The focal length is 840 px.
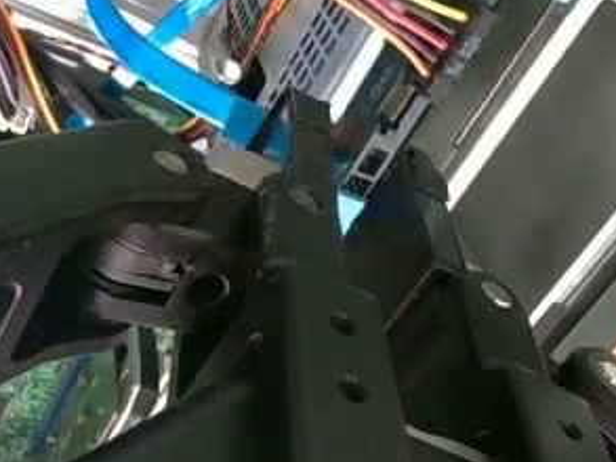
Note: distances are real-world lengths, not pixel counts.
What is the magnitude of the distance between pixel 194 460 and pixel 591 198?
19.1 cm

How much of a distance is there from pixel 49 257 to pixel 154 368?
0.26 meters

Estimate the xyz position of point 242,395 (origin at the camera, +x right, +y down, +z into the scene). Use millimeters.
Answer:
(-7, 17, 86)

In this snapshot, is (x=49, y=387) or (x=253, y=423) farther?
(x=49, y=387)

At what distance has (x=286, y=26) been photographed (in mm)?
258

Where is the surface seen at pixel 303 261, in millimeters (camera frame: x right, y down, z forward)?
(-1, 4, 105)

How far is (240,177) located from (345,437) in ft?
0.19

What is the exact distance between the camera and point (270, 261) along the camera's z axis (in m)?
0.10

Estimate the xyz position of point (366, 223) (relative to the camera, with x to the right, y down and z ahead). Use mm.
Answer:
(11, -1, 158)

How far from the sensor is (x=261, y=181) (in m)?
0.12

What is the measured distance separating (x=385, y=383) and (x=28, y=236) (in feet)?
0.13

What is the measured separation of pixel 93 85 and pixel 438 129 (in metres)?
0.13

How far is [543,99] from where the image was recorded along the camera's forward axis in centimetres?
29.4

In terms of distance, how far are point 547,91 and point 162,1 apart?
154mm

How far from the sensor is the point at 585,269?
22.9 cm

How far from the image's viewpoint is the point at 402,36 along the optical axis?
0.624 ft

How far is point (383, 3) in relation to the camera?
0.609ft

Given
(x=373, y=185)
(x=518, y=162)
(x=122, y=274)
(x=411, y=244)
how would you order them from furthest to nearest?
1. (x=518, y=162)
2. (x=373, y=185)
3. (x=411, y=244)
4. (x=122, y=274)

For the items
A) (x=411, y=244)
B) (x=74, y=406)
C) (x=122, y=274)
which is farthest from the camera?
(x=74, y=406)

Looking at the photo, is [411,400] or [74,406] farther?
[74,406]

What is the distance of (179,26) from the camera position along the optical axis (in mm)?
268

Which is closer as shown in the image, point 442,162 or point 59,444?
point 442,162

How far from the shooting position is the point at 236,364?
0.326 feet
